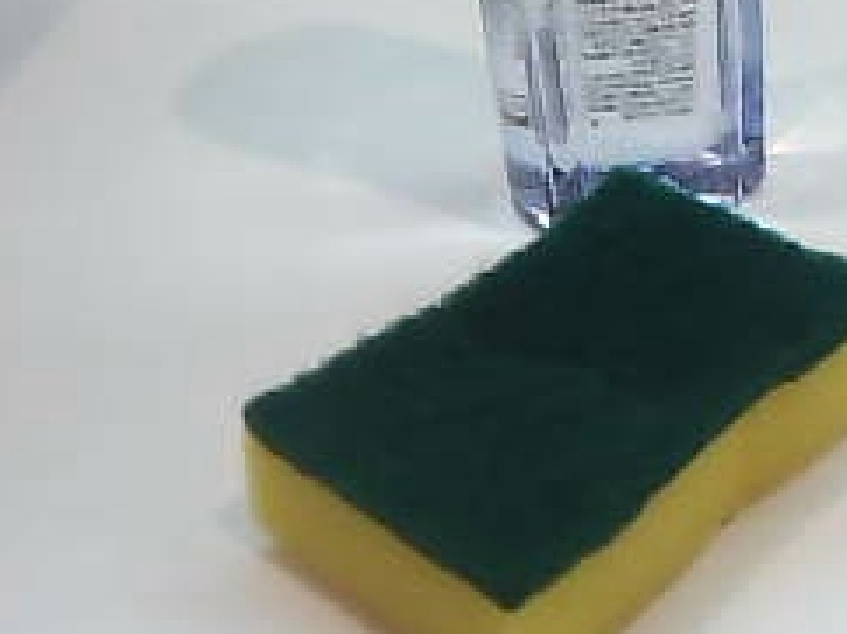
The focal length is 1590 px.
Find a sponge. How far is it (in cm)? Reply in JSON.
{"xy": [509, 464], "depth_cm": 26.7}
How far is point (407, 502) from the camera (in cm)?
26.0
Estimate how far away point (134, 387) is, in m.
0.335
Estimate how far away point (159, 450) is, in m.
0.317
